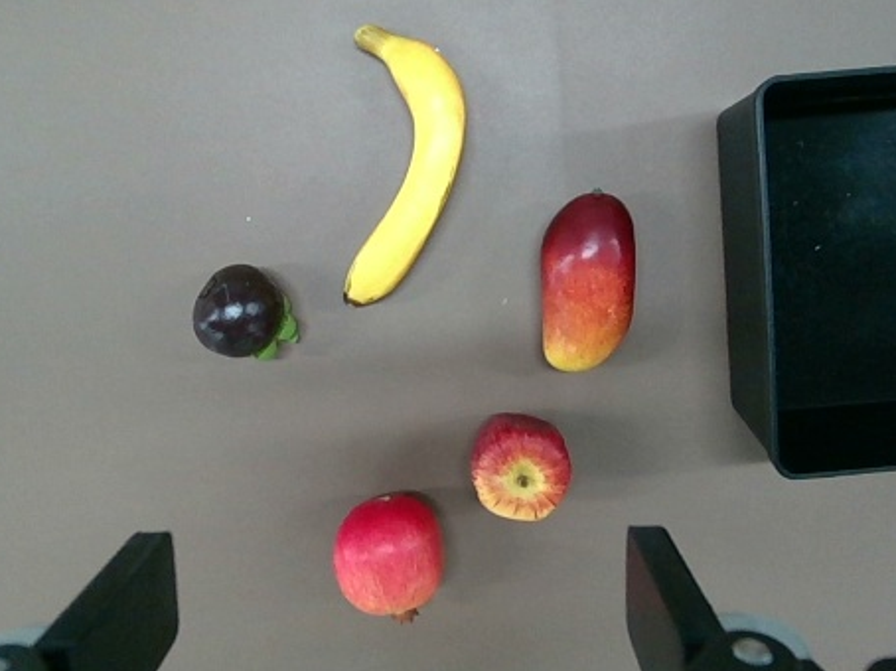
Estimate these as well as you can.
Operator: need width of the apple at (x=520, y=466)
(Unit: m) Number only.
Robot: 0.07
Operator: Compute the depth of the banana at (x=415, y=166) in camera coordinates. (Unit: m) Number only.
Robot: 0.51
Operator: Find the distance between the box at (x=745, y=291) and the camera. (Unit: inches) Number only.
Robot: 19
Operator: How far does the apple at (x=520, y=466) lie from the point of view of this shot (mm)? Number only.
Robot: 499
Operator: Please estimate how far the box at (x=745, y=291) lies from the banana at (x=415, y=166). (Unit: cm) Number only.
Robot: 23
